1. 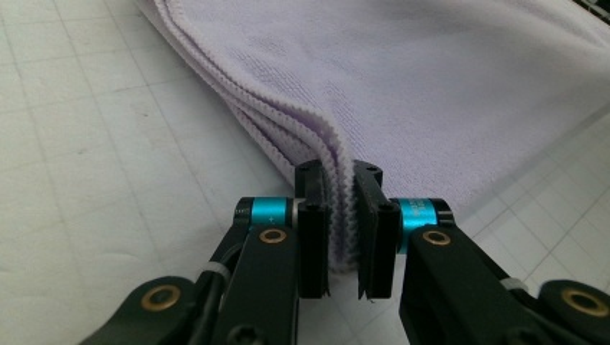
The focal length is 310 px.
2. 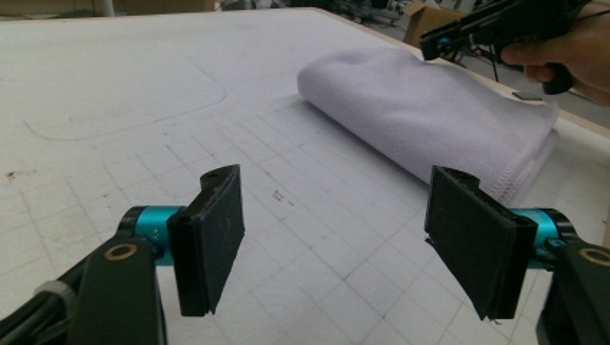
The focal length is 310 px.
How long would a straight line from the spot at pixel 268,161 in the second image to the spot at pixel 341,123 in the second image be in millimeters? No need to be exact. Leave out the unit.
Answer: 81
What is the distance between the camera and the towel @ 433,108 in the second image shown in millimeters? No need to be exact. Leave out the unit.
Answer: 246
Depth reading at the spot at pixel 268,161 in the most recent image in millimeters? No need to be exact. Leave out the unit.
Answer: 218
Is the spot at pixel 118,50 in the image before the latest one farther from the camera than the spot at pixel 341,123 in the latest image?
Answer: No.
